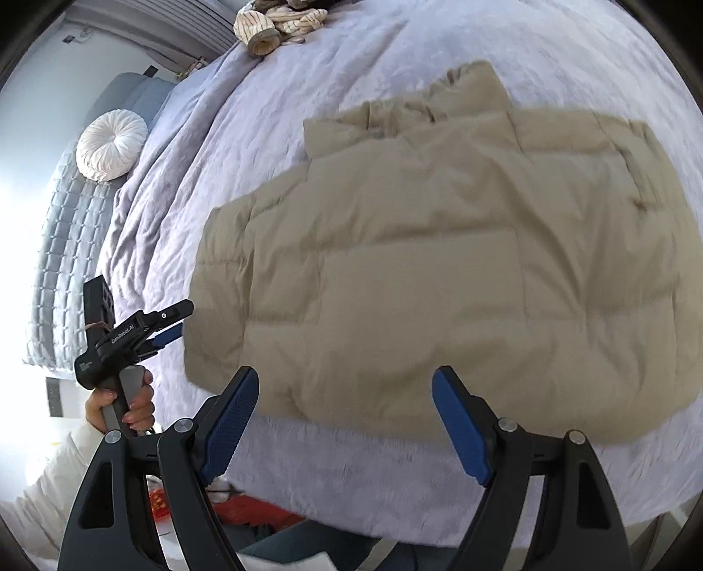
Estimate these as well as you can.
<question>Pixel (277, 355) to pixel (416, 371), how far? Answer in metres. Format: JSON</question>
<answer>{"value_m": 0.126}</answer>
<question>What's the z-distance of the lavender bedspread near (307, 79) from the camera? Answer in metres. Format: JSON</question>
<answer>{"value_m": 0.401}</answer>
